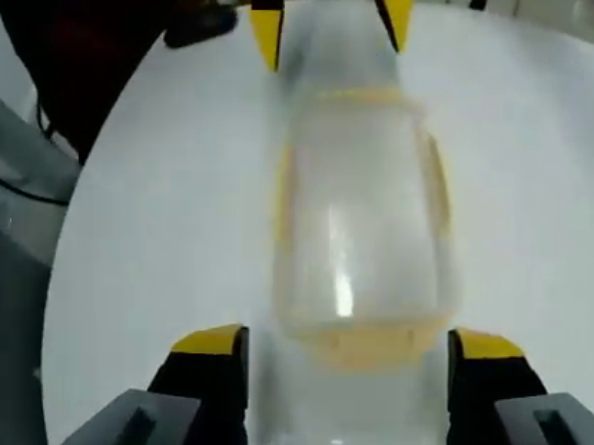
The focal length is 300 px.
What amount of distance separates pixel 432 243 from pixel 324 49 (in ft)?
0.713

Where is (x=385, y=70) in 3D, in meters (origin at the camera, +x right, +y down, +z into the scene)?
(0.078, -0.139, 0.244)

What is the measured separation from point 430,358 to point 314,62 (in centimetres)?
26.3

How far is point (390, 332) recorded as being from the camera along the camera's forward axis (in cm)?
15.9

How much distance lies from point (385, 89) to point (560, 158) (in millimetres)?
169

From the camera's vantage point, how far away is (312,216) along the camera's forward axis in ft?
0.642

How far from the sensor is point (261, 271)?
186 millimetres

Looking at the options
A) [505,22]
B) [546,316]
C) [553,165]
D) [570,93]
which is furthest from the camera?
[505,22]

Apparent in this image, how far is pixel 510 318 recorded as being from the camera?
148mm

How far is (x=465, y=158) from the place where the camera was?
196 millimetres

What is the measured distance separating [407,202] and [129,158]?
239 millimetres

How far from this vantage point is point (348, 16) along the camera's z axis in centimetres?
29.3

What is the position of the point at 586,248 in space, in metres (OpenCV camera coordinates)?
(0.213, 0.026, 0.150)

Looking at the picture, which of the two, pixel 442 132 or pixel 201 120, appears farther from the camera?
pixel 201 120

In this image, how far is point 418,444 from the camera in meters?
0.130

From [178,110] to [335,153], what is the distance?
159mm

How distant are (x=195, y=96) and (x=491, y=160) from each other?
0.268 metres

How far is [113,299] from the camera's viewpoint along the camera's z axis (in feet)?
0.633

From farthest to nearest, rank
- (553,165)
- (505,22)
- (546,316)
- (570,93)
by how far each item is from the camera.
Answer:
(505,22) > (570,93) > (553,165) > (546,316)

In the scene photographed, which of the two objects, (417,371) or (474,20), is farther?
(474,20)

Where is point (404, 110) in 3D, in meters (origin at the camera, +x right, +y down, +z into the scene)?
(0.085, -0.089, 0.221)

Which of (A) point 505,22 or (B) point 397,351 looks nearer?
(B) point 397,351

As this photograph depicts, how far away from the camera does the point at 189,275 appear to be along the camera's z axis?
192mm
